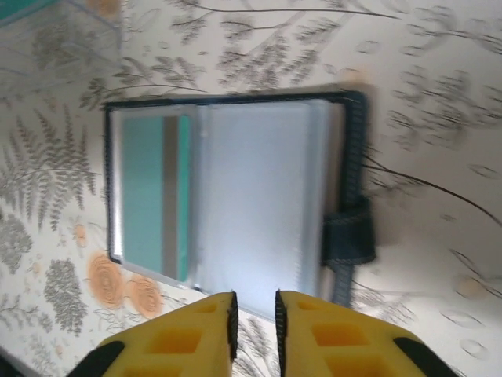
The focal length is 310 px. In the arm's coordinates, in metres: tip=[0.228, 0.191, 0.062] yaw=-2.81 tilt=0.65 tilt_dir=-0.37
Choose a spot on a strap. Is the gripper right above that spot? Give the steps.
Strap: at (350, 236)
Spot straight below the gripper: (307, 267)
Error right in the image ~ 0.019 m
Error up in the image ~ 0.016 m
Image right, in the arm's axes = (cos(yaw), sin(yaw)) = (cos(-2.81), sin(-2.81)) = (-0.946, -0.326)
Image up, in the arm's axes = (-sin(yaw), cos(yaw)) = (0.326, -0.946)
Move = error right * image right + error up * image up = 0.019 * (-0.946, -0.326) + 0.016 * (0.326, -0.946) = (-0.013, -0.021) m
Target = tip + move = (0.228, 0.191) + (-0.013, -0.021) = (0.215, 0.170) m
Distance to move = sqrt((-0.013)**2 + (-0.021)**2) = 0.025 m
Lined up (within 0.02 m)? 0.025 >= 0.02, so no
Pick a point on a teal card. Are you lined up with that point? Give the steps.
Teal card: at (149, 196)
Spot straight below the gripper: (307, 267)
Error right in the image ~ -0.092 m
Error up in the image ~ 0.028 m
Image right, in the arm's axes = (cos(yaw), sin(yaw)) = (cos(-2.81), sin(-2.81)) = (-0.946, -0.326)
Image up, in the arm's axes = (-sin(yaw), cos(yaw)) = (0.326, -0.946)
Move = error right * image right + error up * image up = -0.092 * (-0.946, -0.326) + 0.028 * (0.326, -0.946) = (0.096, 0.004) m
Target = tip + move = (0.228, 0.191) + (0.096, 0.004) = (0.324, 0.195) m
Distance to move = sqrt(0.096**2 + 0.004**2) = 0.096 m
Lined up (within 0.02 m)? 0.096 >= 0.02, so no
